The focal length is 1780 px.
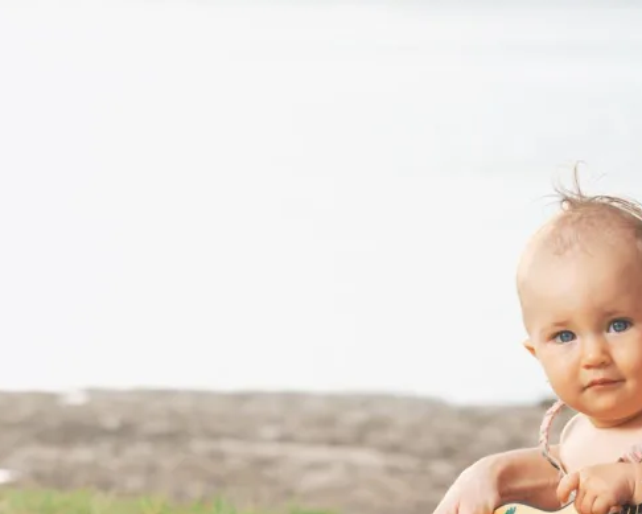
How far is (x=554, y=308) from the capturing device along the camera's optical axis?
9.46 feet

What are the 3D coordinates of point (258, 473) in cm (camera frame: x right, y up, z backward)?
(-35, -120, -979)

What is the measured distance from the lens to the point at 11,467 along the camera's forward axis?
32.5 feet

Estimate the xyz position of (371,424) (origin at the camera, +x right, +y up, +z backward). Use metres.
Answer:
(0.32, -1.07, -11.32)

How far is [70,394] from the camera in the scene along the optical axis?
497 inches

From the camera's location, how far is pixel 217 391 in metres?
13.1

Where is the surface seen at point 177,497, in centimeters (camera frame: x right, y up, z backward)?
(-73, -122, -903)

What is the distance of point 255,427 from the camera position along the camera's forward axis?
11349 mm

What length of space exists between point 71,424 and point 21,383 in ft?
7.06

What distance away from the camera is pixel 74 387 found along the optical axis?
1303 cm

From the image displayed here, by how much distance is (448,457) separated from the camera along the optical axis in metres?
10.4

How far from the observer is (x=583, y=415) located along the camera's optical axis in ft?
10.0

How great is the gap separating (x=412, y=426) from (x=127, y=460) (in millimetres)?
2099

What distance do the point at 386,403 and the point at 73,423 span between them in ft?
7.82

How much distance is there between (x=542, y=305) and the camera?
9.49 ft

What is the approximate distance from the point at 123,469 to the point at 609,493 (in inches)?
285
